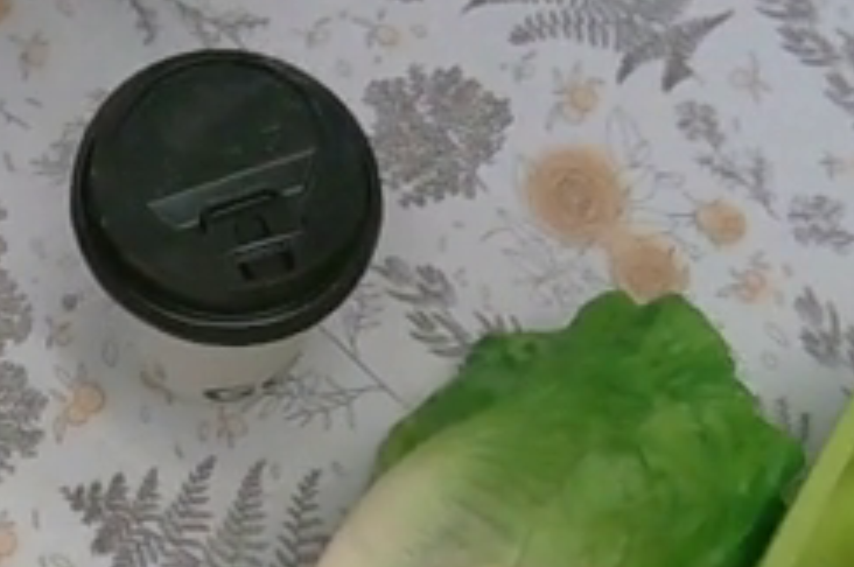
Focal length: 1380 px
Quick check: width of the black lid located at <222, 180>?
roughly 85 millimeters
